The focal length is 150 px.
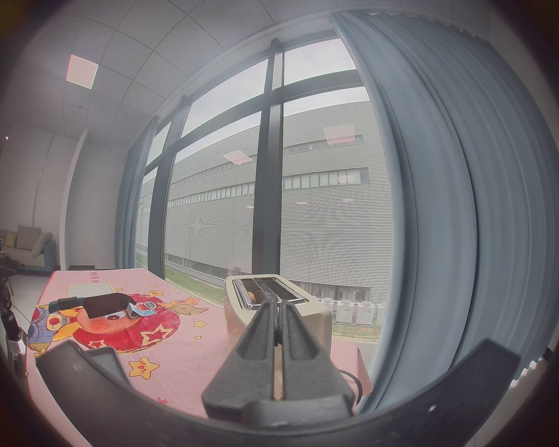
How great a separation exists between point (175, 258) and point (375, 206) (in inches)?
65.80

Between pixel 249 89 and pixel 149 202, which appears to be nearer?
pixel 249 89

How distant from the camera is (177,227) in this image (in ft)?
4.296

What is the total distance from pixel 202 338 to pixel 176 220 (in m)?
1.385

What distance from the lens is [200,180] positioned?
1.188 meters

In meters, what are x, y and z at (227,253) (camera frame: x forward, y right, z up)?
(0.981, -0.353, -0.207)

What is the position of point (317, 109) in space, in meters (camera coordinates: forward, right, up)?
(0.747, 0.225, 0.674)

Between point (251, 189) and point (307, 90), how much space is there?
2.550ft

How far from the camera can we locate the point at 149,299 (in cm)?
39.4

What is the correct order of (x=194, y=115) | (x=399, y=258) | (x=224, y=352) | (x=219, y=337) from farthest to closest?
(x=194, y=115) > (x=399, y=258) > (x=219, y=337) > (x=224, y=352)

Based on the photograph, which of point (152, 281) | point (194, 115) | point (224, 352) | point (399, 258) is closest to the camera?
point (224, 352)

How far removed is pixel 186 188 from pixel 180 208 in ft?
0.662

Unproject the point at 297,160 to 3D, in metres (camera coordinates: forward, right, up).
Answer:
(0.767, 0.094, 0.334)

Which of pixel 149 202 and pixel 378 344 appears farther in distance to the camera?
pixel 149 202

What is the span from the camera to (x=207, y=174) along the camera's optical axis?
45.26 inches

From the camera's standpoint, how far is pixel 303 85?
80.6 centimetres

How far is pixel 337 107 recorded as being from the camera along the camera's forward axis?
69.4 cm

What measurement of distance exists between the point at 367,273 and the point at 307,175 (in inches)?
21.11

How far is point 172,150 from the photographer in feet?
4.967

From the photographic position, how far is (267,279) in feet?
0.997

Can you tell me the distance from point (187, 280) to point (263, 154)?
1.224 meters

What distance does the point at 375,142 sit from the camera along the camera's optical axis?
23.27 inches
